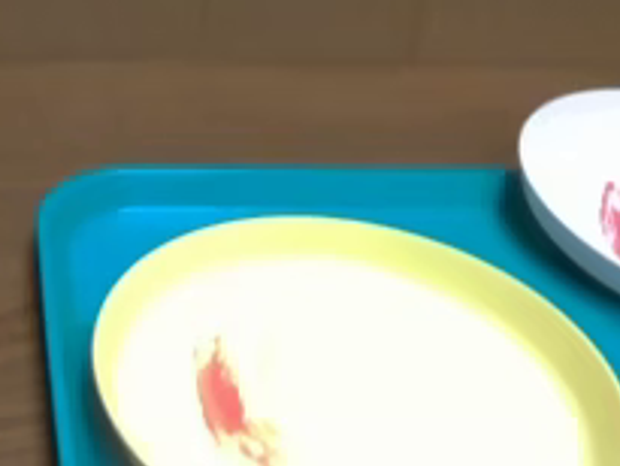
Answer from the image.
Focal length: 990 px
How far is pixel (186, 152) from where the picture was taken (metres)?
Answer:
about 0.514 metres
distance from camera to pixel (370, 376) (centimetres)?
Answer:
about 37.9 centimetres
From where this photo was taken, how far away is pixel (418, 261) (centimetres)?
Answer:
about 42.6 centimetres
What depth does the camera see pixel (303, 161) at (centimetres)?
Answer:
about 52.8 centimetres
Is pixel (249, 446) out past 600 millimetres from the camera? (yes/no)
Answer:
no
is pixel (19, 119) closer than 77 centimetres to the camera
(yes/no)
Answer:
yes
